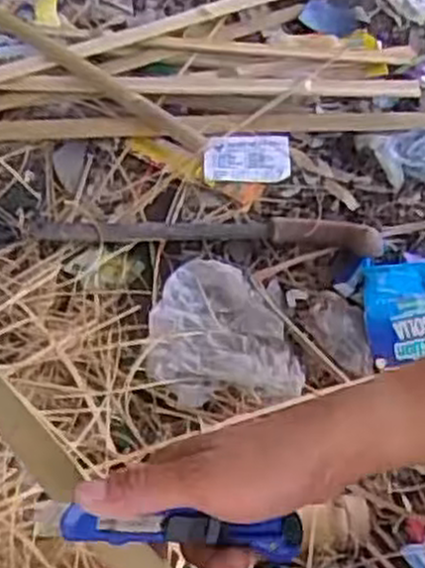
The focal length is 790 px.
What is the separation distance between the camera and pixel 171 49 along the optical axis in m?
1.097

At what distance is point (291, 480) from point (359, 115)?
731mm

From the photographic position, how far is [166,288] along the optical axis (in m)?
0.858

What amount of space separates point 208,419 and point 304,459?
0.393 metres

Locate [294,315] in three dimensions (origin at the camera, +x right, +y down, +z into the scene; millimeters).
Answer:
(90, 34, 863)

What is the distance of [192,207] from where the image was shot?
94.7cm

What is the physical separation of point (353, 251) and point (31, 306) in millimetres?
357

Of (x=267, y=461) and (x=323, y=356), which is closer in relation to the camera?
(x=267, y=461)

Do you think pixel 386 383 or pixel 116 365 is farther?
pixel 116 365

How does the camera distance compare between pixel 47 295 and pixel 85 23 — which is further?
pixel 85 23

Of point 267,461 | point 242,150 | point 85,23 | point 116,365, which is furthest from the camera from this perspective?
point 85,23

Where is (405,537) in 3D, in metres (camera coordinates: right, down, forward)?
(0.175, 0.228, 0.716)

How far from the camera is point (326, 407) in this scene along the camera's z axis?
40.7cm

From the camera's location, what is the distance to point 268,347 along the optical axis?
81.9cm

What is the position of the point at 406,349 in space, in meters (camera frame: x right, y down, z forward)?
(0.200, 0.067, 0.812)

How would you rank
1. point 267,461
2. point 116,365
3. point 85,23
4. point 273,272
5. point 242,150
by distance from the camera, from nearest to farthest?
1. point 267,461
2. point 116,365
3. point 273,272
4. point 242,150
5. point 85,23

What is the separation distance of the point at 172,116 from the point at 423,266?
37.4 centimetres

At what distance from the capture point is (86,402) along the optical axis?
2.394 ft

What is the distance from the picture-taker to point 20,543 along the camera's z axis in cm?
62.8

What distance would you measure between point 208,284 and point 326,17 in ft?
1.645

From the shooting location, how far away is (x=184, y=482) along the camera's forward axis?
385 millimetres

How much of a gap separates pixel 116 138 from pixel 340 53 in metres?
0.335

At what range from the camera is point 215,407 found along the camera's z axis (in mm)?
785
